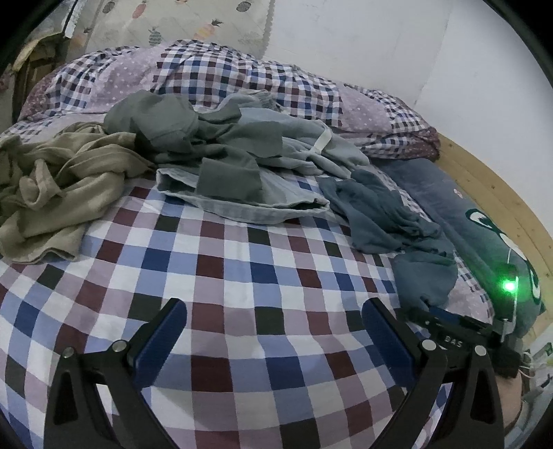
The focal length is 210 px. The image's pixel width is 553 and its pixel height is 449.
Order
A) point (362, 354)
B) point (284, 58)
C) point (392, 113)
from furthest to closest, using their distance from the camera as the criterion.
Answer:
1. point (284, 58)
2. point (392, 113)
3. point (362, 354)

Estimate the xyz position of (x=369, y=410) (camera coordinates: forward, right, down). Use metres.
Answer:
(0.110, 0.074, 0.131)

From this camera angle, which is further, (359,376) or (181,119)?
(181,119)

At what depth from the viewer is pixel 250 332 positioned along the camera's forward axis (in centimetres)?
14.9

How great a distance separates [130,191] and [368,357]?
0.319 metres

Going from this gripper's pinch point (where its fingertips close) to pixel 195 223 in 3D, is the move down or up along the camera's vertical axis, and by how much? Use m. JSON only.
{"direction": "up", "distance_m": 0.052}

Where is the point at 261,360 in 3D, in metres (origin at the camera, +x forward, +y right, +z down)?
(0.128, -0.007, 0.082)

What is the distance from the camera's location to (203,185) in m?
0.195

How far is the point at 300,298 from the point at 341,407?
0.353 feet

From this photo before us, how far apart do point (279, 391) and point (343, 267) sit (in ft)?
0.573

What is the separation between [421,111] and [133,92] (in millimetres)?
1621

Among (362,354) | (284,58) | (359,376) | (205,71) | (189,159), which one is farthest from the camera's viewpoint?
(284,58)

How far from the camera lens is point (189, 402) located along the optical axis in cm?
8.9

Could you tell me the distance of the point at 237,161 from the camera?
0.229m

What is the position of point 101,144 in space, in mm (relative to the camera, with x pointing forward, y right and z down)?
(183, -217, -121)

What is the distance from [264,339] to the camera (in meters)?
0.147

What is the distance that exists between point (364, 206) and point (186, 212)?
0.286 meters

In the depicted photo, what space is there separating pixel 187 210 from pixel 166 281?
3.79 inches

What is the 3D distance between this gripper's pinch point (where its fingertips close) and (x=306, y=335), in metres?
0.064

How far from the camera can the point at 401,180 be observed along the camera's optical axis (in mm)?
813

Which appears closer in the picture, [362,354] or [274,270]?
[362,354]

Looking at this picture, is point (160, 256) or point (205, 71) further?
point (205, 71)

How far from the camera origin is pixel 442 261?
0.960 feet

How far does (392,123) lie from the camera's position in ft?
2.253

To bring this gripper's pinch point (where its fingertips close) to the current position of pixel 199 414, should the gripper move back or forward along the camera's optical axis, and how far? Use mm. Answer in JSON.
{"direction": "back", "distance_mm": 45}

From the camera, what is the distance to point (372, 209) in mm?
337

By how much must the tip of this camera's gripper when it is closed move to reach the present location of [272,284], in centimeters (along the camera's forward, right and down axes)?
(6.3, 0.0, 0.6)
